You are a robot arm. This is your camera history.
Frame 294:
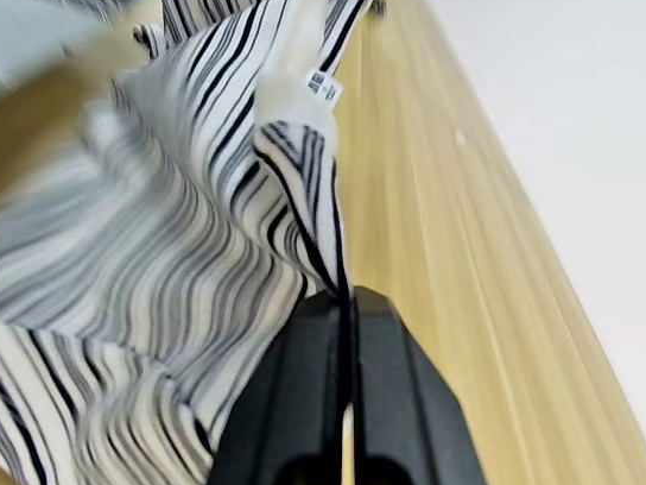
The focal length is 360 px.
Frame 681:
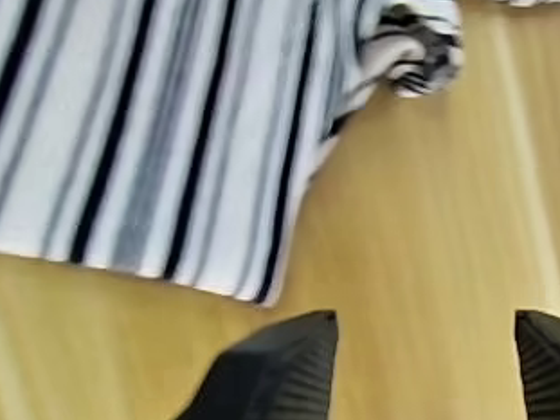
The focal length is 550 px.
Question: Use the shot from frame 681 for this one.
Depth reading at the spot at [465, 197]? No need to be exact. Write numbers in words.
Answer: Twenty centimetres.

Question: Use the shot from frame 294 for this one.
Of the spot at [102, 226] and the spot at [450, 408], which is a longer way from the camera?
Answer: The spot at [102, 226].

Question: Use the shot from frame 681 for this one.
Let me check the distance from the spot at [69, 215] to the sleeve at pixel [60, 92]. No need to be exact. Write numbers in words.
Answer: Three centimetres.

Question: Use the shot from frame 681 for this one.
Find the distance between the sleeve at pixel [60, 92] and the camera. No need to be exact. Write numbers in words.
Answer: Fourteen centimetres.

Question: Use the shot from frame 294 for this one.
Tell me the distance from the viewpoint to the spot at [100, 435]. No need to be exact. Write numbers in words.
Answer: Eighteen centimetres.

